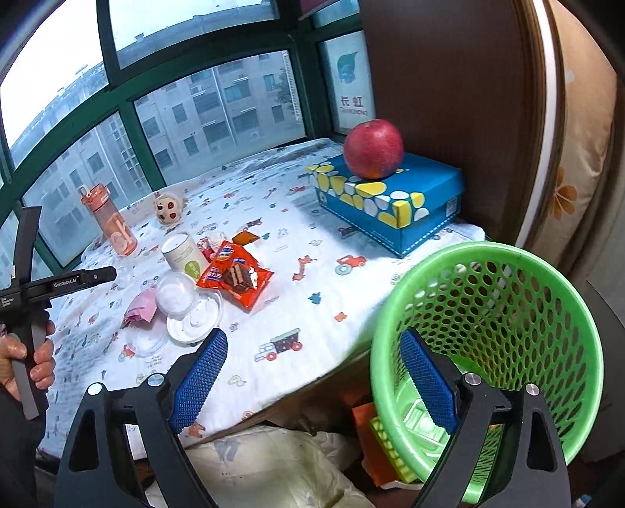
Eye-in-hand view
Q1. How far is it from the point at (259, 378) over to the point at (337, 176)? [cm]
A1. 29.9

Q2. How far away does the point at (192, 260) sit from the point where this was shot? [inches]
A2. 13.0

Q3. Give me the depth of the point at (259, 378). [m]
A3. 0.231

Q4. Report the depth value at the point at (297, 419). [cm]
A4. 32.1

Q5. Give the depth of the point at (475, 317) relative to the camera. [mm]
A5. 289

